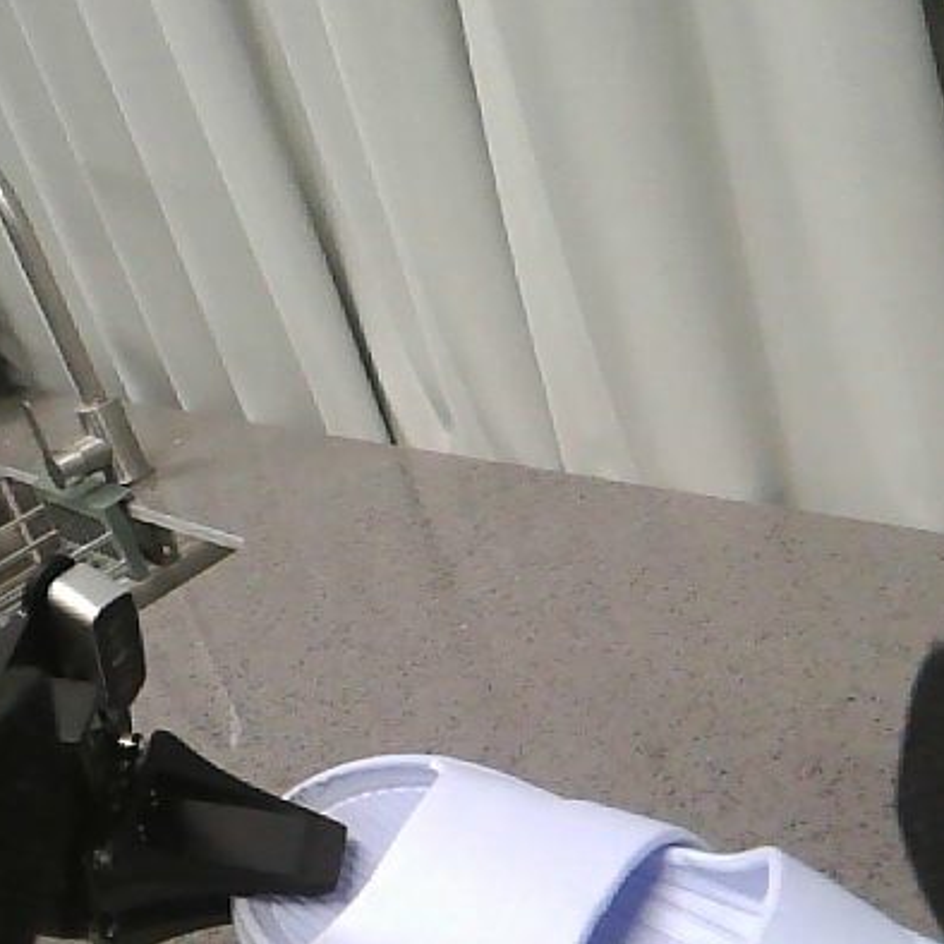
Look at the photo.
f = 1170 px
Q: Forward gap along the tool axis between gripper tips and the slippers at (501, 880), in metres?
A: 0.157
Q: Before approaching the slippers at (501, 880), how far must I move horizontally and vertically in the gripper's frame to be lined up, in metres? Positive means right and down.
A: [0.006, 0.158]
